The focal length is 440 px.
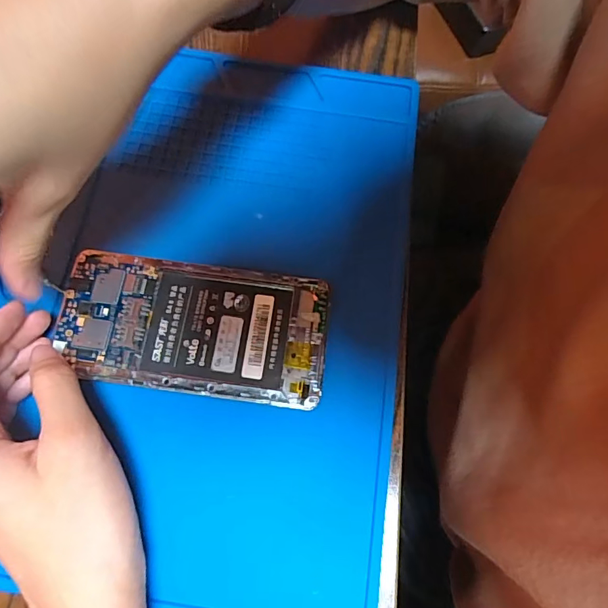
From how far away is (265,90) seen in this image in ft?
0.96

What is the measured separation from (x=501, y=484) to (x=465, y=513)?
28mm

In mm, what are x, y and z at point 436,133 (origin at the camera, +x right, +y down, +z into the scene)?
(162, -210, 555)

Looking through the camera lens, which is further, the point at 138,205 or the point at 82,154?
the point at 138,205

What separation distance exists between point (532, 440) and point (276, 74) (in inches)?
11.18

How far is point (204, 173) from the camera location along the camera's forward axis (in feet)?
0.89

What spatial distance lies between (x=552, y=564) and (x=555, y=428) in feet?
0.30

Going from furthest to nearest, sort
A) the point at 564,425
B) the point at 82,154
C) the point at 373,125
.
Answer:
the point at 373,125, the point at 564,425, the point at 82,154

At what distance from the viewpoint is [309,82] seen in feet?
0.97

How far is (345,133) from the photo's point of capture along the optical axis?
0.933ft

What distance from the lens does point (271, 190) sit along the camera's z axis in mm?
268

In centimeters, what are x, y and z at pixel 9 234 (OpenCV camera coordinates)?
(-11.2, -2.6, 16.6)

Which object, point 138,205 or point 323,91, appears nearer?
point 138,205

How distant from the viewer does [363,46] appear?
1.016ft

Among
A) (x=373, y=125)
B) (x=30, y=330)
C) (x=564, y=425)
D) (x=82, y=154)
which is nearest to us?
(x=82, y=154)

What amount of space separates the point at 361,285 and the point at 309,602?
0.522 ft

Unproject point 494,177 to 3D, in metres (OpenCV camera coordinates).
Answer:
(0.230, -0.153, 0.547)

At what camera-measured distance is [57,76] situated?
0.13 m

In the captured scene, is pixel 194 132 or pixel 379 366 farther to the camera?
pixel 194 132

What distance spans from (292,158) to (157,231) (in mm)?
94

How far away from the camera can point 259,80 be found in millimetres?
294

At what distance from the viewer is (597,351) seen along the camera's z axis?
25.1cm
